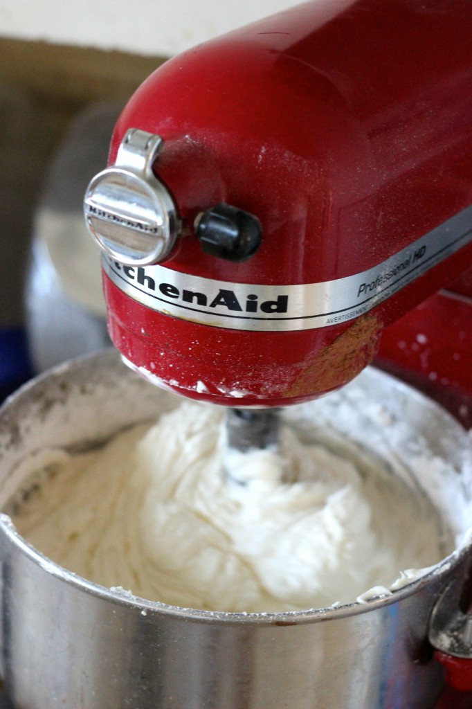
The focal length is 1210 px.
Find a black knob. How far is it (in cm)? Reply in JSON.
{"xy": [229, 232], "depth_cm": 51.7}
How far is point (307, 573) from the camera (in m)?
0.762
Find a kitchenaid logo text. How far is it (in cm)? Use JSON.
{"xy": [205, 298], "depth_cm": 55.1}
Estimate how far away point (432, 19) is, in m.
0.615
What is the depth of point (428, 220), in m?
0.606
